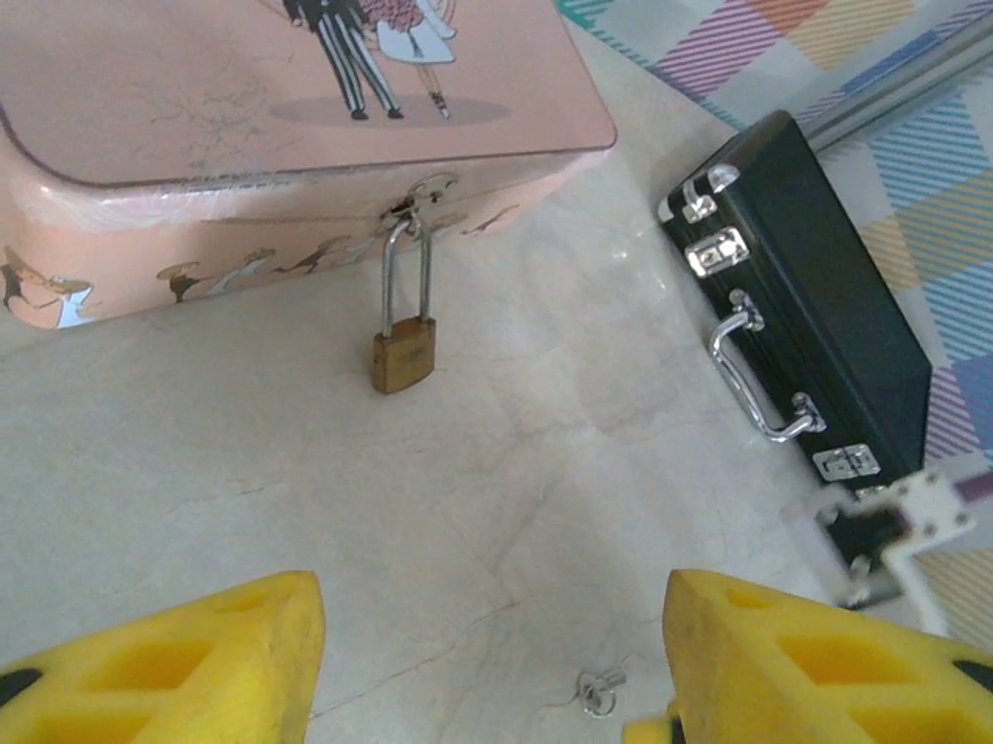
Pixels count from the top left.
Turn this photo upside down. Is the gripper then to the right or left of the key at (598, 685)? Right
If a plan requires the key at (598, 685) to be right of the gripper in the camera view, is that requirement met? Yes
